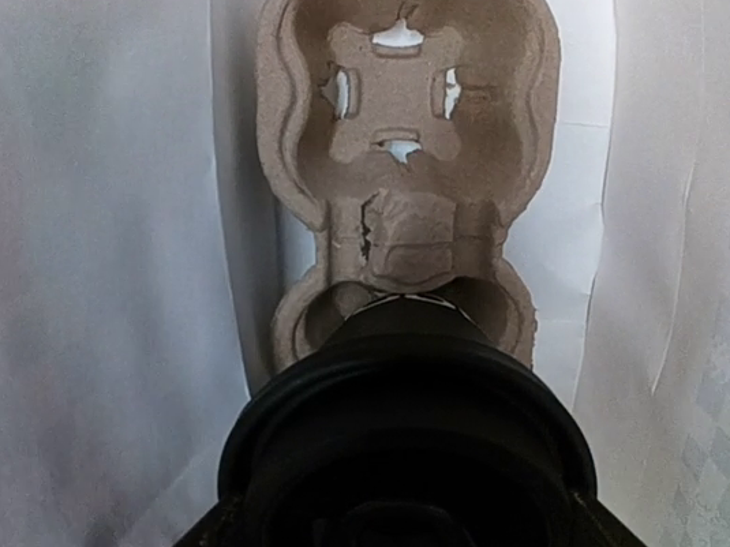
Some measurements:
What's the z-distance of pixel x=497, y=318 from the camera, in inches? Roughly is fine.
around 6in
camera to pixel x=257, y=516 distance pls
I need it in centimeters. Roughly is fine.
around 7cm
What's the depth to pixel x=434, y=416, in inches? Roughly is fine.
around 3in
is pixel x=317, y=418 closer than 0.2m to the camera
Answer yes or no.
yes
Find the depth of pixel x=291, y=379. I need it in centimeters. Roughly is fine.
around 9cm
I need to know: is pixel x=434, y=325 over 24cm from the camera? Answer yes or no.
no
